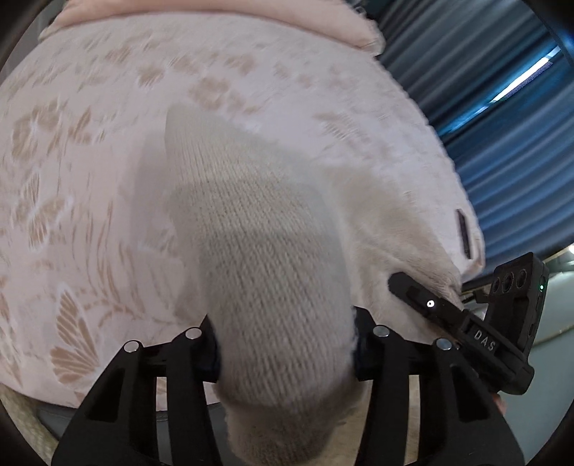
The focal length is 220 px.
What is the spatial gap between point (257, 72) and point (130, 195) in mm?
374

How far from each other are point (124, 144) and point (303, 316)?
28.0cm

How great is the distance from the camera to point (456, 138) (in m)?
1.003

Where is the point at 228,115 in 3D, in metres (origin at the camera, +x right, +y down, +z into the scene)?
(-0.090, -0.181, 0.294)

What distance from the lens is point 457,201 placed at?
650 mm

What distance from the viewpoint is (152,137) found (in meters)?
0.222

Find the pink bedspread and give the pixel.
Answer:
[89,151]

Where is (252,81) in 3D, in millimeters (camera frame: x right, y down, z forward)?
(-70, -302, 358)

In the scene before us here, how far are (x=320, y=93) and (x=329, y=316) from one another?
0.532m

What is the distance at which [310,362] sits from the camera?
0.070 metres

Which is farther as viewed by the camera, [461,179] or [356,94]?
[461,179]

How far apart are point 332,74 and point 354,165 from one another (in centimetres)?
41.7

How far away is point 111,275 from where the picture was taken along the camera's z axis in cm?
15.4

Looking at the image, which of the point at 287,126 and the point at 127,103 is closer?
the point at 127,103

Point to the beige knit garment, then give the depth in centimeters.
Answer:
[272, 272], 8.6 centimeters

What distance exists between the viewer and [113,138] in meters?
0.195

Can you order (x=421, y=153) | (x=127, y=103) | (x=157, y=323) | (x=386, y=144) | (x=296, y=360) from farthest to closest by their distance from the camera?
1. (x=421, y=153)
2. (x=386, y=144)
3. (x=127, y=103)
4. (x=157, y=323)
5. (x=296, y=360)

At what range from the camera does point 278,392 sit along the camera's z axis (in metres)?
0.065

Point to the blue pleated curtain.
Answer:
[502, 125]

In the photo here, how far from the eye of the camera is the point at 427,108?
3.682 ft
